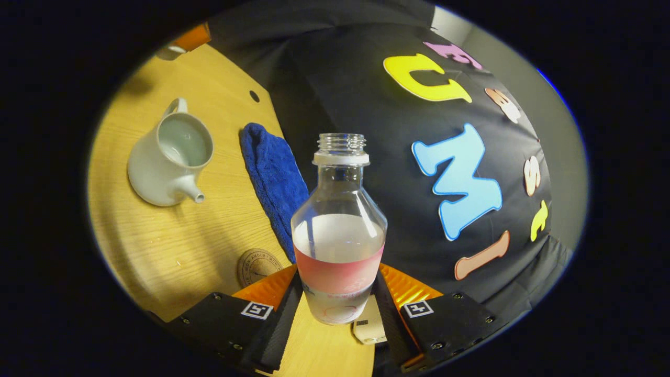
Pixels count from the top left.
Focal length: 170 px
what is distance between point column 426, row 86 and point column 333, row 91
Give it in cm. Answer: 33.8
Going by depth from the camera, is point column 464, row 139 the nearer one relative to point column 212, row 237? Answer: no
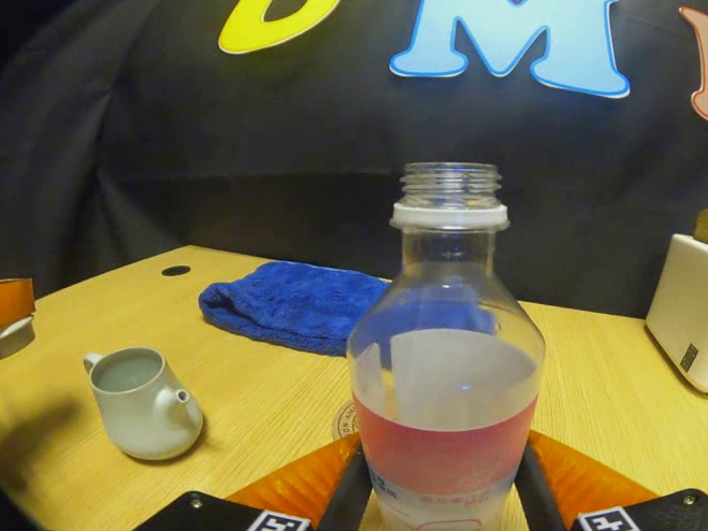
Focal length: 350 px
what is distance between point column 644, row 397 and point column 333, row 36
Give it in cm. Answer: 71.5
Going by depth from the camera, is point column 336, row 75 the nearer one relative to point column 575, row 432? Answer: no
